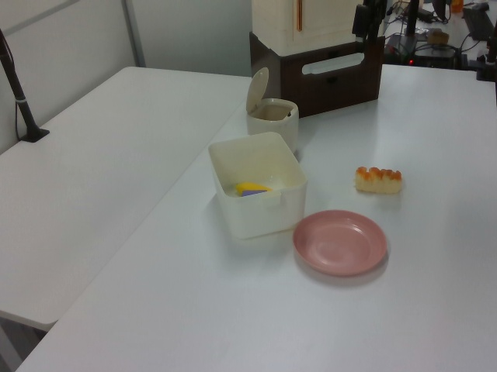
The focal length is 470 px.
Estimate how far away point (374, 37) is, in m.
1.116
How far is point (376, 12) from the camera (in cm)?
101.9
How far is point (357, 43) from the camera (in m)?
1.041
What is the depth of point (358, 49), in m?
1.047
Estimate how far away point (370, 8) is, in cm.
100.5
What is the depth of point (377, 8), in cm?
102.0
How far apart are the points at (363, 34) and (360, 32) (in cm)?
0.7
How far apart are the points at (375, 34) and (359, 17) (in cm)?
12.7
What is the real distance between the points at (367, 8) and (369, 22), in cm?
4.4
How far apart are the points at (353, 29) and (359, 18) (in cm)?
2.4
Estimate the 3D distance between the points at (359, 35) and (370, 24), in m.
0.035
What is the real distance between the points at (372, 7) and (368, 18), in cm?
2.7
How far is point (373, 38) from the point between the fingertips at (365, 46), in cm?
4.5
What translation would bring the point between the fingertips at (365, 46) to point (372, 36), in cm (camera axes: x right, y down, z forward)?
2.3, -2.9, 2.5
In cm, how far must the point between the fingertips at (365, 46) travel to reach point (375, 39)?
4.5
